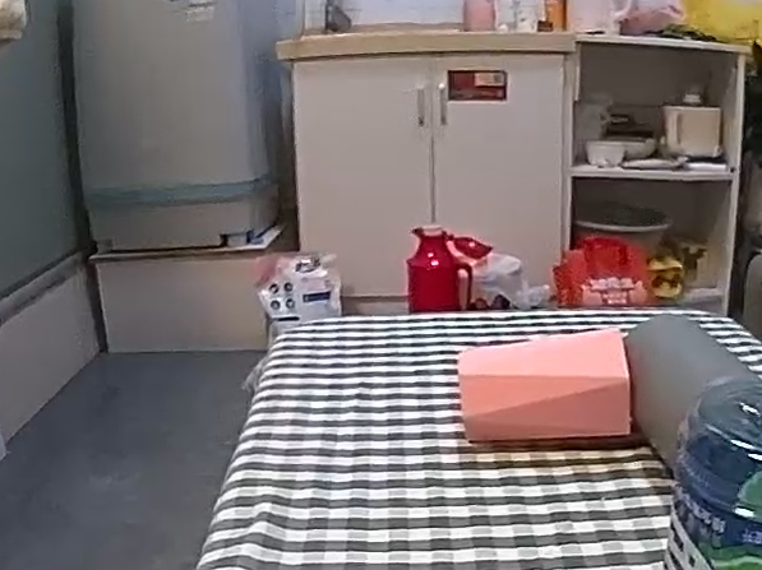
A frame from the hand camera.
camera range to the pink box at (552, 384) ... 43.8 cm
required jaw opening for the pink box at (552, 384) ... 5.9 cm
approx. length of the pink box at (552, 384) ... 9.7 cm
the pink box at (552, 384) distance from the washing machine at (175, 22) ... 171.9 cm
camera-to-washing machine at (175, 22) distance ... 173.0 cm
